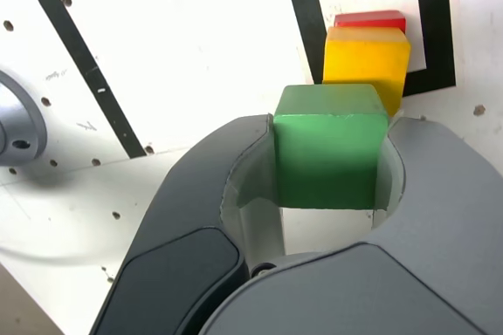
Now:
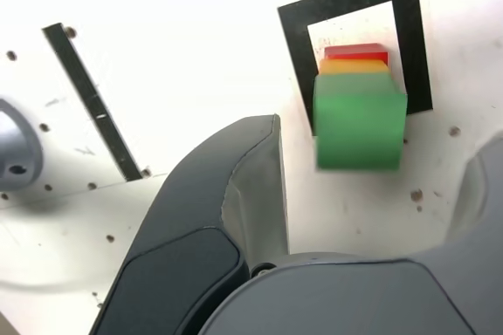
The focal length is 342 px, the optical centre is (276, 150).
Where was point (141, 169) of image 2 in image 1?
[144, 146]
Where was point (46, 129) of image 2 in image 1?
[48, 103]
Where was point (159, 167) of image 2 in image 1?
[161, 145]
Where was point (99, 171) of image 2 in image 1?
[103, 147]
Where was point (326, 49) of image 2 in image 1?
[336, 16]
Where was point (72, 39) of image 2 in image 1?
[67, 8]
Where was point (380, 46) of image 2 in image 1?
[397, 13]
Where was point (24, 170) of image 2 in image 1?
[28, 145]
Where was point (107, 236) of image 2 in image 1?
[113, 213]
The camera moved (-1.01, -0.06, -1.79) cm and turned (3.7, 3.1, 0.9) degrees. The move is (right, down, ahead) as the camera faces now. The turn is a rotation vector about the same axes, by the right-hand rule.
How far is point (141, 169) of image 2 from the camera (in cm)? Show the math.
In image 1: (144, 146)
Lens distortion: small
With the camera's turn undone = (144, 146) rotated by (-3.7, -3.1, -0.9) degrees = (122, 171)
Parallax in x = 122 - 141 = -19 px
Pixels from centre = 122 - 276 = -154 px
Depth = (focal length * move right - pixels from centre * move ahead) / parallax = (342 * (-1.01) - (-154) * (-1.79)) / (-19) = (-345.42 - 275.66) / (-19) = -621.08 / (-19) = 32.7 cm
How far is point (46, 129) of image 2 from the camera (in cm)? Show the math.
In image 1: (48, 103)
Lens distortion: small
With the camera's turn undone = (48, 103) rotated by (-3.7, -3.1, -0.9) degrees = (21, 128)
Parallax in x = 21 - 46 = -25 px
Pixels from centre = 21 - 276 = -255 px
Depth = (focal length * move right - pixels from centre * move ahead) / parallax = (342 * (-1.01) - (-255) * (-1.79)) / (-25) = (-345.42 - 456.45) / (-25) = -801.87 / (-25) = 32.1 cm
